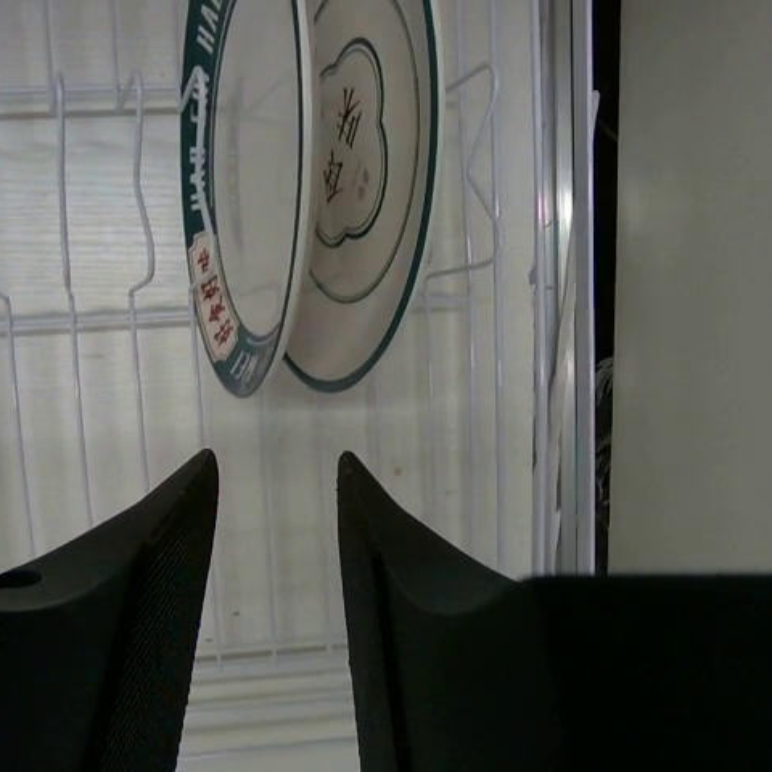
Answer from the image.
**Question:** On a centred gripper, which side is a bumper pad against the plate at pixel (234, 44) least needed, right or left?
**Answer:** right

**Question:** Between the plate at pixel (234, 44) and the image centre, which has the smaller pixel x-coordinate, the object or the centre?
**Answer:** the object

